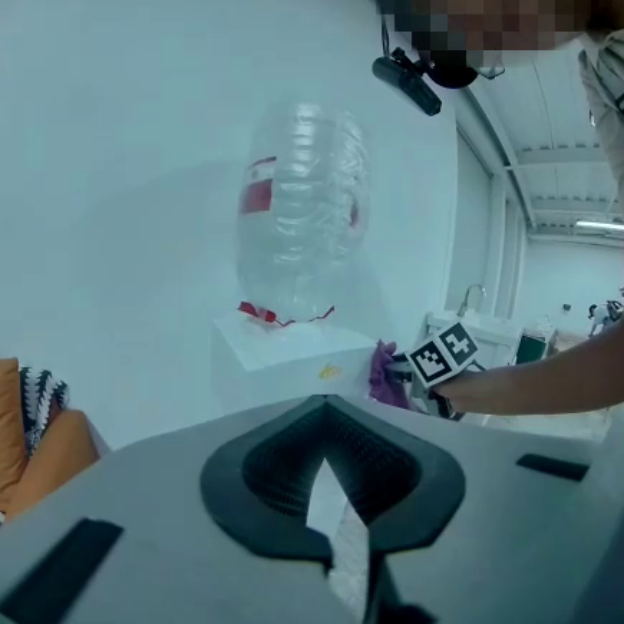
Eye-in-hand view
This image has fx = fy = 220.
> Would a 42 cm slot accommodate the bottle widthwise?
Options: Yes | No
Yes
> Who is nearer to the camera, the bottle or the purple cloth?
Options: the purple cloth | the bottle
the bottle
